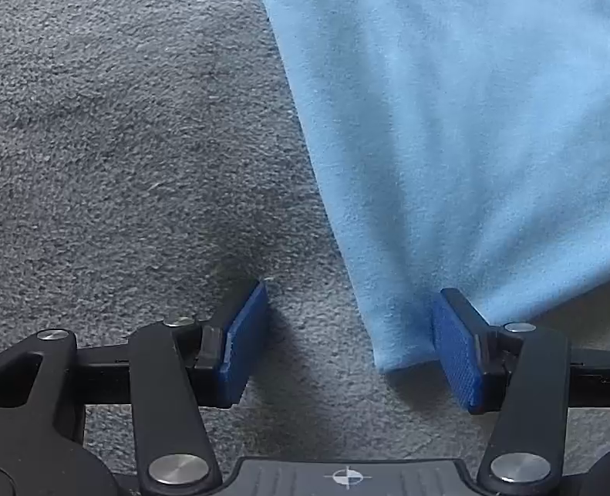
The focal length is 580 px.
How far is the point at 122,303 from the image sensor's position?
0.487ft

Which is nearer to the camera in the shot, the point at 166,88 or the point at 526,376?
the point at 526,376

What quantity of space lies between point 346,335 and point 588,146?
4.70 inches

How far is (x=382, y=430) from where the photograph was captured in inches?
6.00

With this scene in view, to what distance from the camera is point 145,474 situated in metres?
0.067

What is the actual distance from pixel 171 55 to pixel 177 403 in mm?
132

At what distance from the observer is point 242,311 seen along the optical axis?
0.415 feet

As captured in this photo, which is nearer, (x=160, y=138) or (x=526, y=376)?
(x=526, y=376)

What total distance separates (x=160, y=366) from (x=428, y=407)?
3.59 inches

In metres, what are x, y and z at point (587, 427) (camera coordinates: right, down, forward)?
(0.087, 0.060, 0.161)

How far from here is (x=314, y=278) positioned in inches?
6.46

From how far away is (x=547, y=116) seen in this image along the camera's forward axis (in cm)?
19.8

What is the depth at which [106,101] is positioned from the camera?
168 millimetres

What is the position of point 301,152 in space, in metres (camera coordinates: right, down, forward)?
(-0.001, -0.030, 0.178)

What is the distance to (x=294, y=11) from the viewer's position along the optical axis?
18.6 cm

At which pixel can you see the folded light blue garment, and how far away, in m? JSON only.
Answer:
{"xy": [472, 30], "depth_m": 0.205}

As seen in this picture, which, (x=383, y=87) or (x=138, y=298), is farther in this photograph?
(x=383, y=87)
